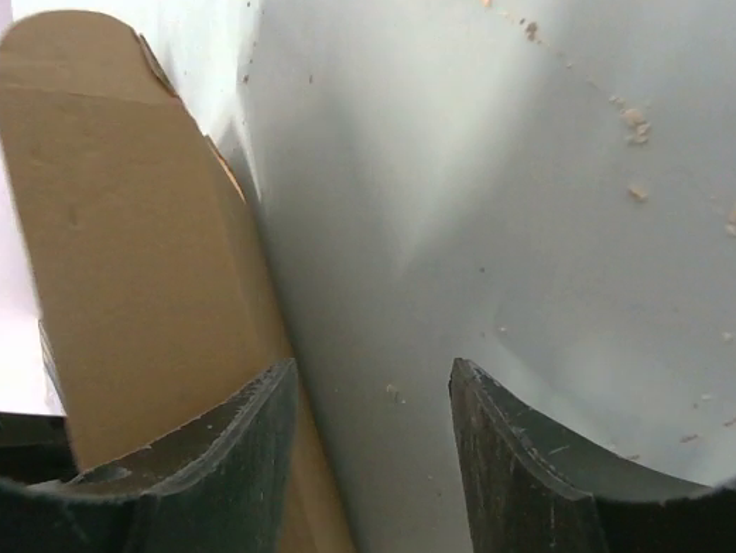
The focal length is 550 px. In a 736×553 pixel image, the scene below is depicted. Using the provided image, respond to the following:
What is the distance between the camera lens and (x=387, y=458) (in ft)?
0.726

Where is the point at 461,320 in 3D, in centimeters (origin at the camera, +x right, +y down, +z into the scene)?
(3.0, 1.4, 18.1)

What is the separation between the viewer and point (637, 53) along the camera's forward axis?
129 mm

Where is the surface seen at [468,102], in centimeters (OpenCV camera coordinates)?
(3.0, -5.2, 16.9)

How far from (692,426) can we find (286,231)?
0.181m

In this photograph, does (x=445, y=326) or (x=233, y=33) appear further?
(x=233, y=33)

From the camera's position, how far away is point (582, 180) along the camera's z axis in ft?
0.473

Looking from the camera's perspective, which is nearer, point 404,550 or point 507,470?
point 507,470

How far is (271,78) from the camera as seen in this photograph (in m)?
0.250

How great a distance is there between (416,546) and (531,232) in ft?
0.443

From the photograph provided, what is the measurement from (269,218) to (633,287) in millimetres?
174

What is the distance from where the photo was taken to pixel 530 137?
0.154 m

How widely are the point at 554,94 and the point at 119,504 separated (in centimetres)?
13.9

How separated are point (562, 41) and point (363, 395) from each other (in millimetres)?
147

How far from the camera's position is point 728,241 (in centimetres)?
12.0

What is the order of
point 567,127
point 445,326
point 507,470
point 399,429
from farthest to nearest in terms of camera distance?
point 399,429
point 445,326
point 567,127
point 507,470

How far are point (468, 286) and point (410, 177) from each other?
43mm

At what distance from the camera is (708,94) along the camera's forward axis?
11.9 centimetres

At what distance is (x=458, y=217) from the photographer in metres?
0.176

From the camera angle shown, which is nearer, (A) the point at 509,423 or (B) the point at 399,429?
(A) the point at 509,423

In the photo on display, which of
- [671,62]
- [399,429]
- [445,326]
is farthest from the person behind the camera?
[399,429]

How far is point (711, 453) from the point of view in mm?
127

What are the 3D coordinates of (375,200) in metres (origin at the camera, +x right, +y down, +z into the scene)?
(0.003, -0.028, 0.206)
